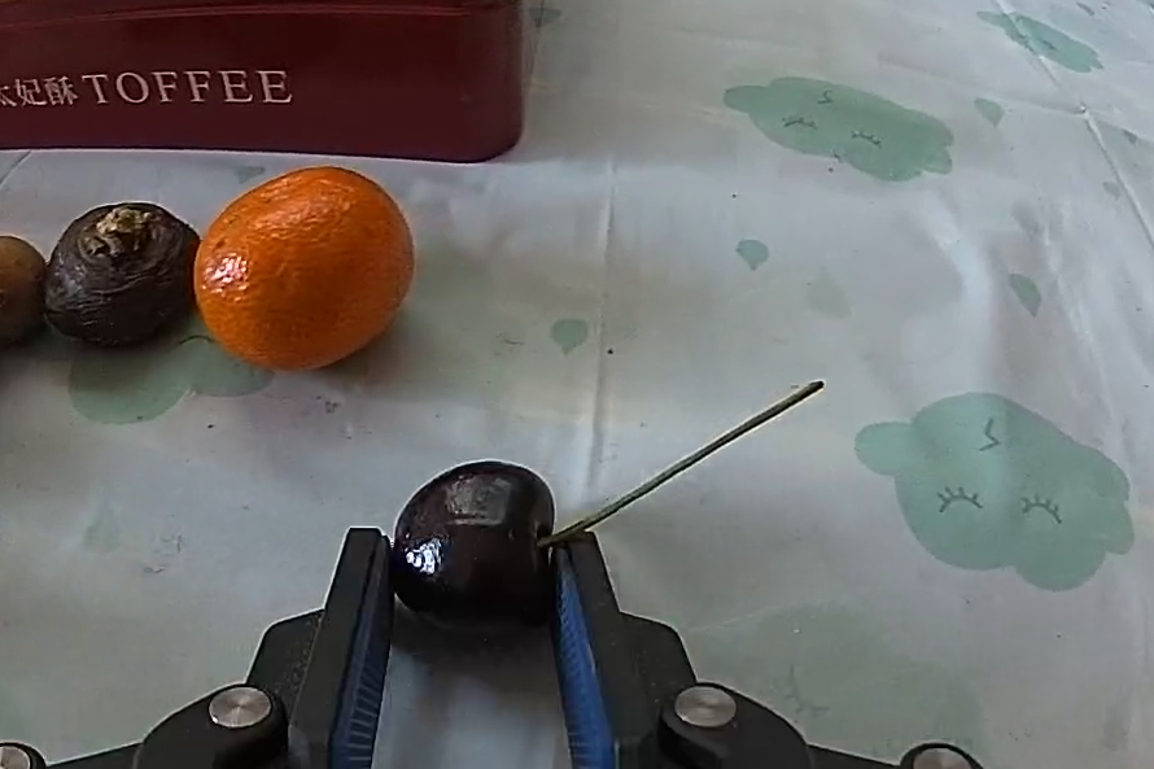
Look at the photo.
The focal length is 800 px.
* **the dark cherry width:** 2.4cm
